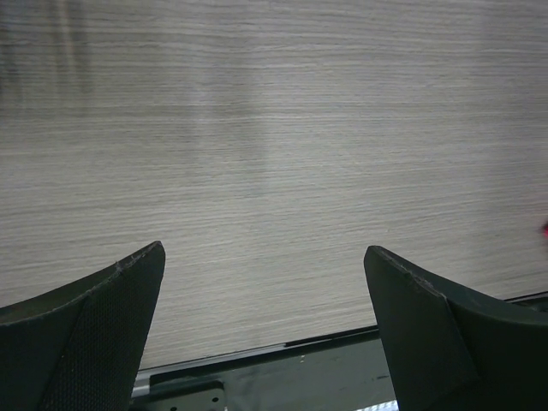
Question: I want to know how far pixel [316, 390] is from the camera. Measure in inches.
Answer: 15 inches

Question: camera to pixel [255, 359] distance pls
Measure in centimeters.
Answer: 34 centimeters

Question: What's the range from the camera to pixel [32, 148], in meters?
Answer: 0.22 meters

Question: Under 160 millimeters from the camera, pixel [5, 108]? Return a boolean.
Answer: false

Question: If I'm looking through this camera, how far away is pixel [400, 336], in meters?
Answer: 0.11 meters

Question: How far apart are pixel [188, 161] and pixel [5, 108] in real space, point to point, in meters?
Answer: 0.12 meters

